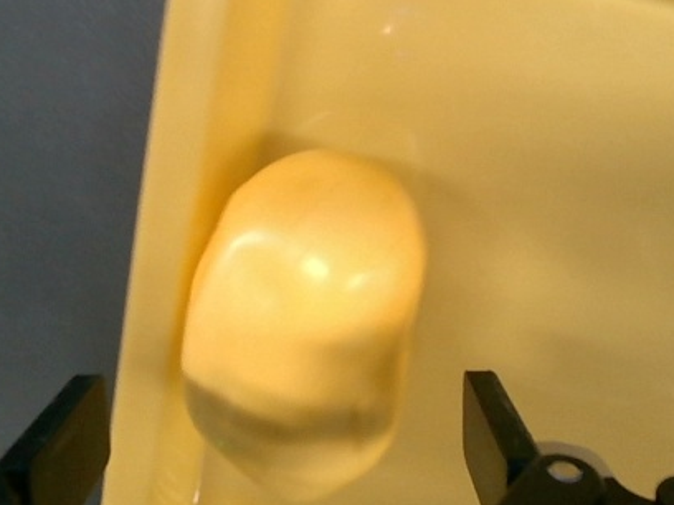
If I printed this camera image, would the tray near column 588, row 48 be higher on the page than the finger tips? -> yes
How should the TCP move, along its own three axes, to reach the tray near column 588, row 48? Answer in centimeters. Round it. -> right: 8, up: 9, forward: 1
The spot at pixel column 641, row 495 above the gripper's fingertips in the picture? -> no
